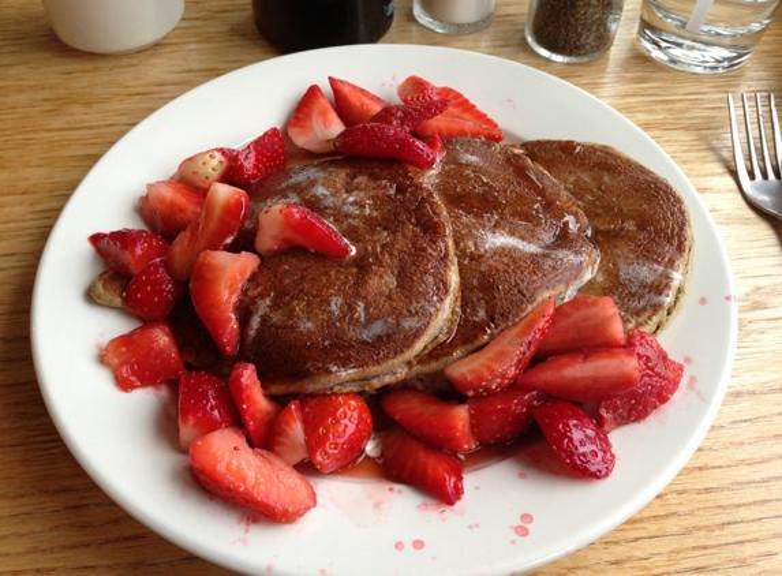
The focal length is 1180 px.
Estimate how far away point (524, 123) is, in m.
0.528
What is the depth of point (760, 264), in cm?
51.6
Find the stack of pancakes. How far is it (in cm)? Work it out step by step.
Position in the image: (456, 257)
Edges: (239, 310), (681, 204)
Size in the image = √((681 - 239)² + (310 - 204)²) = 455 px
Real size ≈ 17.5 cm
Depth = focal length · real size / size in the image = 1180 · 17.5 / 455 = 45.4 cm
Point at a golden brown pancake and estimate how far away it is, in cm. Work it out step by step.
Position in the image: (504, 242)
Edges: (436, 386), (515, 149)
Size in the image = √((515 - 436)² + (386 - 149)²) = 250 px
Real size ≈ 9.7 cm
Depth = focal length · real size / size in the image = 1180 · 9.7 / 250 = 45.8 cm
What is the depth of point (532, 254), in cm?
45.4
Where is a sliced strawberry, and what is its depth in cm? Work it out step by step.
Position in the image: (250, 475)
Edges: (191, 444), (311, 508)
Size in the image = √((311 - 191)² + (508 - 444)²) = 136 px
Real size ≈ 4.6 cm
Depth = focal length · real size / size in the image = 1180 · 4.6 / 136 = 39.9 cm
